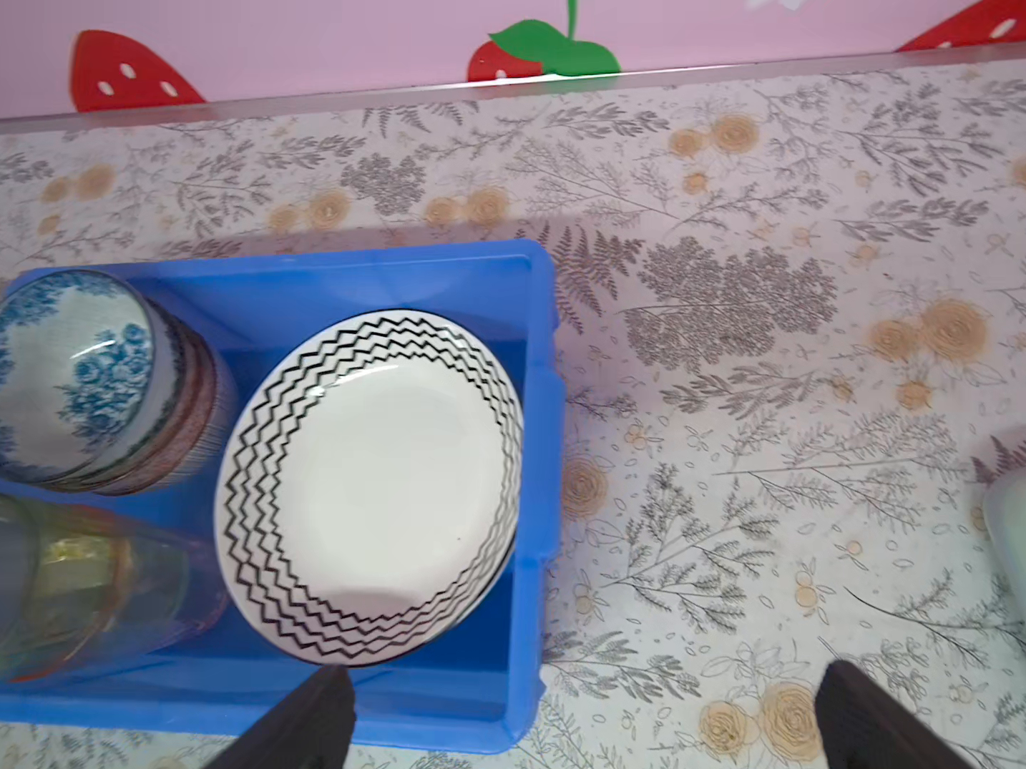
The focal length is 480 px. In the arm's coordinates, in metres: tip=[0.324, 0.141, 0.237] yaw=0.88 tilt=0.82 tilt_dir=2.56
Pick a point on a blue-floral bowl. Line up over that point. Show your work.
Blue-floral bowl: pixel (71, 370)
Going straight down, the gripper lands at: (624, 632)
Error right in the image ≈ -0.349 m
Error up in the image ≈ 0.150 m
Image right, in the arm's axes = (cos(yaw), sin(yaw)) = (cos(0.88), sin(0.88)) = (0.637, 0.771)
Image up, in the arm's axes = (-sin(yaw), cos(yaw)) = (-0.771, 0.637)
Move = error right × image right + error up × image up = -0.349 × (0.637, 0.771) + 0.150 × (-0.771, 0.637) = (-0.338, -0.174) m
Target = tip + move = (0.324, 0.141) + (-0.338, -0.174) = (-0.014, -0.033) m
Length of the move = √((-0.338)² + (-0.174)²) = 0.380 m
Already lined up (within 0.02 m)? 0.380 ≥ 0.02, so no
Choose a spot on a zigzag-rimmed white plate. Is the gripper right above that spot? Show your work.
Zigzag-rimmed white plate: pixel (372, 460)
Going straight down, the gripper lands at: (624, 632)
Error right in the image ≈ -0.170 m
Error up in the image ≈ 0.105 m
Image right, in the arm's axes = (cos(yaw), sin(yaw)) = (cos(0.88), sin(0.88)) = (0.637, 0.771)
Image up, in the arm's axes = (-sin(yaw), cos(yaw)) = (-0.771, 0.637)
Move = error right × image right + error up × image up = -0.170 × (0.637, 0.771) + 0.105 × (-0.771, 0.637) = (-0.189, -0.064) m
Target = tip + move = (0.324, 0.141) + (-0.189, -0.064) = (0.135, 0.077) m
Length of the move = √((-0.189)² + (-0.064)²) = 0.200 m
Lined up (within 0.02 m)? 0.200 ≥ 0.02, so no
